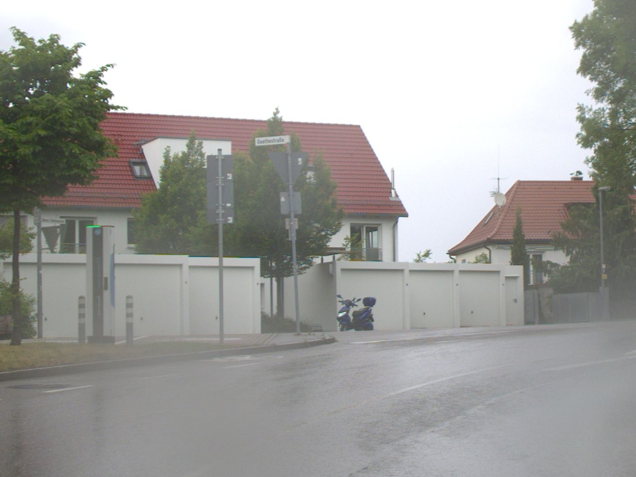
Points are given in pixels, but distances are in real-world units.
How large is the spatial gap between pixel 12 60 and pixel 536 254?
181ft

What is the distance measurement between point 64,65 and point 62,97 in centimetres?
90

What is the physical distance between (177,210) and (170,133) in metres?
10.8

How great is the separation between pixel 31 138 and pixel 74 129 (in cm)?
61

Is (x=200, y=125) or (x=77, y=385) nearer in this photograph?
(x=77, y=385)

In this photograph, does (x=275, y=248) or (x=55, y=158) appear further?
(x=275, y=248)

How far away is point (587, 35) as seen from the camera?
4758 cm

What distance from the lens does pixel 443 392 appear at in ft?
51.3

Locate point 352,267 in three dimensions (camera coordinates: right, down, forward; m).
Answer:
(1.29, 1.08, 56.79)

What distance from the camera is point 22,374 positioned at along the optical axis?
18772mm

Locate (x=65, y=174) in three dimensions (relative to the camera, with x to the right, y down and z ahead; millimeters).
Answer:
(-3582, -893, 21888)

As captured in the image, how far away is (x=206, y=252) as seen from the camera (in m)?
50.2

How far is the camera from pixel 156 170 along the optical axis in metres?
68.2

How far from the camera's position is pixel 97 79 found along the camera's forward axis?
2287 cm

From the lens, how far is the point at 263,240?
5227 centimetres

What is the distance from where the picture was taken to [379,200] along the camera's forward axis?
7122 cm

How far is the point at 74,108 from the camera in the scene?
21.4 m

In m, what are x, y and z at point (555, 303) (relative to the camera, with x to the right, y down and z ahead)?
(11.46, 3.11, 74.09)

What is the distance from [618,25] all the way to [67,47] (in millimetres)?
28254

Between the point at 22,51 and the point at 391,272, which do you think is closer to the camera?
the point at 22,51

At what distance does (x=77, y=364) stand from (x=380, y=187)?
2068 inches

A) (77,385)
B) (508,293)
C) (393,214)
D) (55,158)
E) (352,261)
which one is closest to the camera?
(77,385)

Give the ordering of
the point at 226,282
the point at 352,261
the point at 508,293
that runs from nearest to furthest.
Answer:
the point at 226,282
the point at 352,261
the point at 508,293
